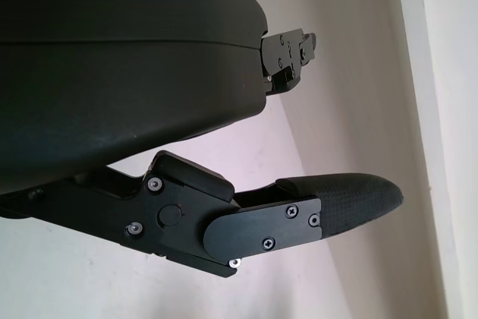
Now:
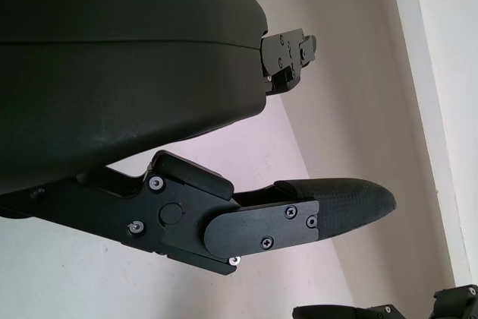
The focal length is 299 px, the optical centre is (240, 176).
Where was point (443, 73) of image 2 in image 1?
[444, 70]
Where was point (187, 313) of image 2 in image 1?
[174, 318]
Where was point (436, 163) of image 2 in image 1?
[431, 163]
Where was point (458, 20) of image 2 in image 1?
[463, 16]
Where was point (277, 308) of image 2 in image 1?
[265, 305]
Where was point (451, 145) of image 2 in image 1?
[447, 143]
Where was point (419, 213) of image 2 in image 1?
[411, 210]
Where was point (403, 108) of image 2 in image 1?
[401, 106]
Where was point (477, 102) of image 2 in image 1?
[477, 100]
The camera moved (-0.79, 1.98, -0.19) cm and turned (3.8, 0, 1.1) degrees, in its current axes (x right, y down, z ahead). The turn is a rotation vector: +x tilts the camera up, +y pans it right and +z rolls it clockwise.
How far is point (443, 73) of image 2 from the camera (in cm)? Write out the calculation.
Match in image 1: (444, 70)
Lens distortion: small
With the camera's turn undone = (444, 70) rotated by (-3.8, 0, -1.1) degrees = (438, 88)
Shift in y = 88 − 73 = 15 px
Pixels from centre = 88 − 176 = -88 px
Depth = (focal length × move down − pixels from centre × move ahead) ÷ shift = (299 × 1.98 − (-88) × (-0.19)) ÷ 15 = (592.02 − 16.72) ÷ 15 = 575.3 ÷ 15 = 38.4 cm
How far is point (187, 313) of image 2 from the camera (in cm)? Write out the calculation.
Match in image 1: (174, 318)
Lens distortion: small
With the camera's turn undone = (174, 318) rotated by (-3.8, 0, -1.1) degrees = (175, 344)
Shift in y = 344 − 313 = 31 px
Pixels from centre = 344 − 176 = 168 px
Depth = (focal length × move down − pixels from centre × move ahead) ÷ shift = (299 × 1.98 − 168 × (-0.19)) ÷ 31 = (592.02 − (-31.92)) ÷ 31 = 623.94 ÷ 31 = 20.1 cm
